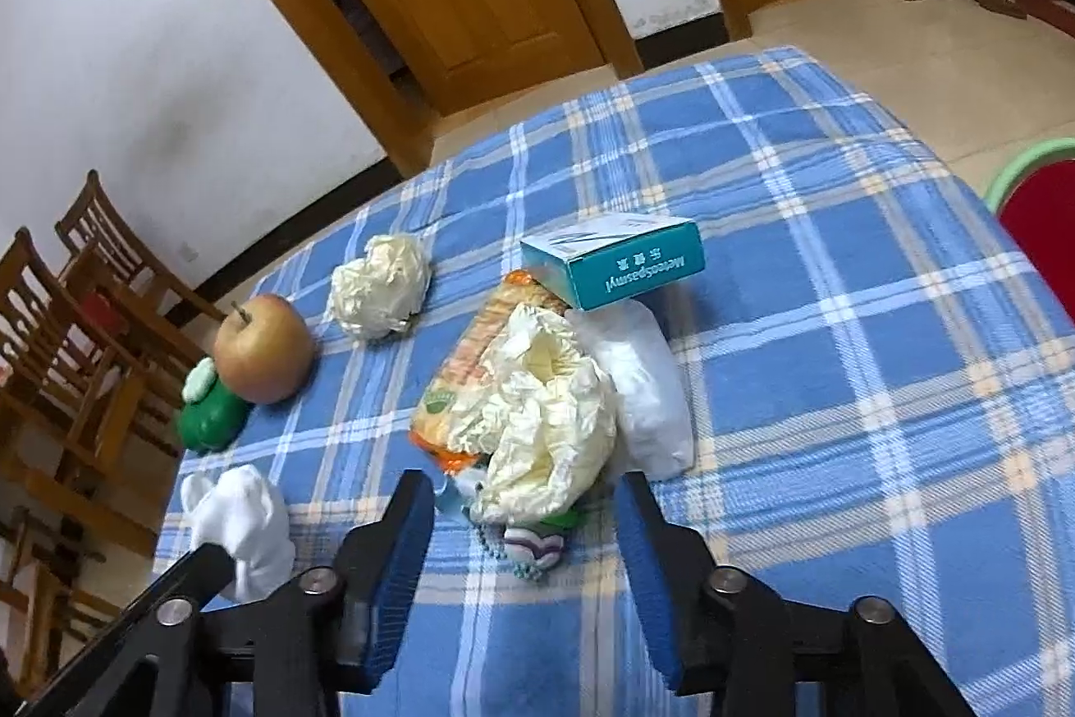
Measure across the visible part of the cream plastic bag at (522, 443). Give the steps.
Real size: about 6.0 cm
Edges: (478, 521), (578, 348)
Size in pixels = sqrt((578 - 478)^2 + (521 - 348)^2) = 200 px
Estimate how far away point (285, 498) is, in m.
0.252
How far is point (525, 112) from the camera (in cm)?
173.9
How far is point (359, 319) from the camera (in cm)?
26.9
